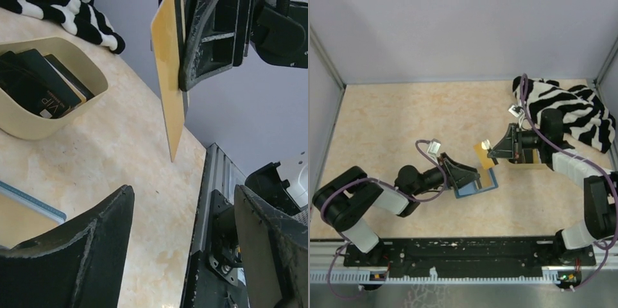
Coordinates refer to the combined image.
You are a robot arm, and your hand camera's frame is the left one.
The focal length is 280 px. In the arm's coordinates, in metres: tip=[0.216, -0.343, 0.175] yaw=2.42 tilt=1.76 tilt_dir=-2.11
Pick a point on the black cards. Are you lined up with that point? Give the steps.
Black cards: at (31, 80)
Going straight down, the gripper lands at: (36, 301)
Gap right in the picture ≈ -0.116 m
Gap up in the picture ≈ 0.185 m
Picture right, in the arm's axes = (cos(yaw), sin(yaw)) = (cos(2.42), sin(2.42)) = (-0.751, 0.661)
Picture up, in the arm's axes = (-sin(yaw), cos(yaw)) = (-0.661, -0.751)
Move = gap right × picture right + gap up × picture up = -0.116 × (-0.751, 0.661) + 0.185 × (-0.661, -0.751) = (-0.035, -0.216) m
Goal = tip + move = (0.216, -0.343) + (-0.035, -0.216) = (0.181, -0.559) m
Distance to move = √((-0.035)² + (-0.216)²) = 0.219 m
Lined up (within 0.02 m)? 0.219 ≥ 0.02, so no
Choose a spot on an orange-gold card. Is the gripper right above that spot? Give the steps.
Orange-gold card: at (169, 83)
Going straight down, the gripper lands at: (36, 301)
Gap right in the picture ≈ -0.040 m, ignoring height (the point only appears right of the landing spot because of the viewpoint)
Gap up in the picture ≈ 0.022 m
Picture right, in the arm's axes = (cos(yaw), sin(yaw)) = (cos(2.42), sin(2.42)) = (-0.751, 0.661)
Picture up, in the arm's axes = (-sin(yaw), cos(yaw)) = (-0.661, -0.751)
Move = gap right × picture right + gap up × picture up = -0.040 × (-0.751, 0.661) + 0.022 × (-0.661, -0.751) = (0.015, -0.043) m
Goal = tip + move = (0.216, -0.343) + (0.015, -0.043) = (0.231, -0.386) m
Distance to move = √(0.015² + (-0.043)²) = 0.046 m
Lined up (within 0.02 m)? 0.046 ≥ 0.02, so no
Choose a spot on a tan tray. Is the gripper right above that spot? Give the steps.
Tan tray: at (8, 119)
Going straight down, the gripper lands at: (36, 301)
Gap right in the picture ≈ -0.105 m
Gap up in the picture ≈ 0.129 m
Picture right, in the arm's axes = (cos(yaw), sin(yaw)) = (cos(2.42), sin(2.42)) = (-0.751, 0.661)
Picture up, in the arm's axes = (-sin(yaw), cos(yaw)) = (-0.661, -0.751)
Move = gap right × picture right + gap up × picture up = -0.105 × (-0.751, 0.661) + 0.129 × (-0.661, -0.751) = (-0.006, -0.166) m
Goal = tip + move = (0.216, -0.343) + (-0.006, -0.166) = (0.210, -0.509) m
Distance to move = √((-0.006)² + (-0.166)²) = 0.166 m
Lined up (within 0.02 m)? 0.166 ≥ 0.02, so no
